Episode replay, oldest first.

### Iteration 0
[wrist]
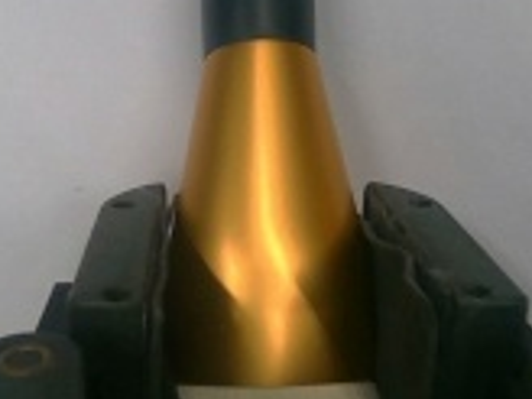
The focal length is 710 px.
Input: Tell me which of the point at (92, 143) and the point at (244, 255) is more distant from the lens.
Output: point at (92, 143)

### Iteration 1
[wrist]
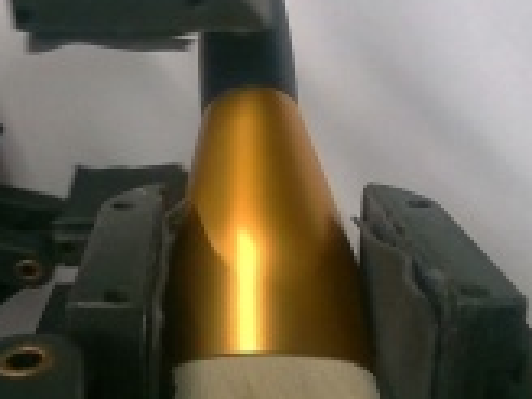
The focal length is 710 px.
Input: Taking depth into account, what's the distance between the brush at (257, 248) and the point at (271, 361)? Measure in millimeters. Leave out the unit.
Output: 15

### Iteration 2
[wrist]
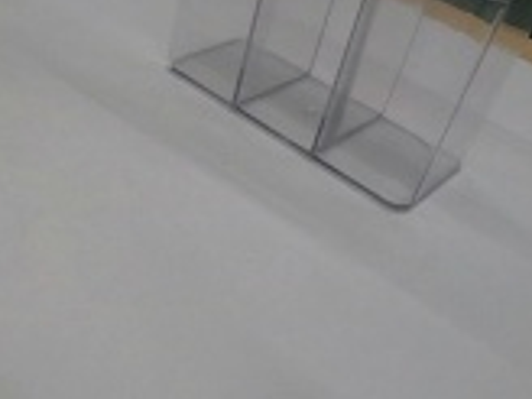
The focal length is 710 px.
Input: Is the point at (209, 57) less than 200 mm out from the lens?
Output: no
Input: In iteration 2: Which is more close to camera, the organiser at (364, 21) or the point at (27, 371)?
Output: point at (27, 371)

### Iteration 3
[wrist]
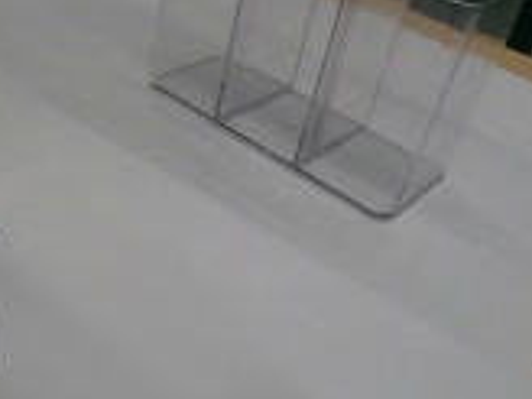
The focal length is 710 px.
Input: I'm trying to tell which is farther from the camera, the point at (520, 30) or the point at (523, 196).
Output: point at (520, 30)
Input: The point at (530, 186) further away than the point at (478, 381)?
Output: yes
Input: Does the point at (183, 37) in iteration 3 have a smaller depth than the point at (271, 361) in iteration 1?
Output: no
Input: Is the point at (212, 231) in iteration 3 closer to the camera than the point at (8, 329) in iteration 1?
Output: no

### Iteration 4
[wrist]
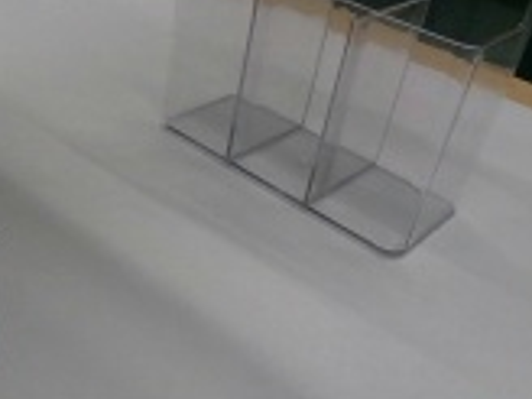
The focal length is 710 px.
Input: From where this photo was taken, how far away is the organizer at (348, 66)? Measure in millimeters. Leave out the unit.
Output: 245
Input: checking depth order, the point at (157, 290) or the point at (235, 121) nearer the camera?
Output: point at (157, 290)
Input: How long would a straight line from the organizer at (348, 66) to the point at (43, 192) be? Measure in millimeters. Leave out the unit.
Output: 122
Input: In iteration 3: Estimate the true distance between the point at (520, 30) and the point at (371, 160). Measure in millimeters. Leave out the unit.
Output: 1592
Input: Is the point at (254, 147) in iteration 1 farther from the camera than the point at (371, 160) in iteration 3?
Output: no
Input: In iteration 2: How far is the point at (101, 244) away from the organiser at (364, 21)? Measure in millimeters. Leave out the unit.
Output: 116
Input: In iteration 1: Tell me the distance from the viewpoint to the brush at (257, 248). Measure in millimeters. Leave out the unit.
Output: 87
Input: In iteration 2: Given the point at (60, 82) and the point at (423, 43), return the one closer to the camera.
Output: point at (423, 43)
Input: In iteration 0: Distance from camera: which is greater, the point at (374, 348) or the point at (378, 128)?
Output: point at (378, 128)
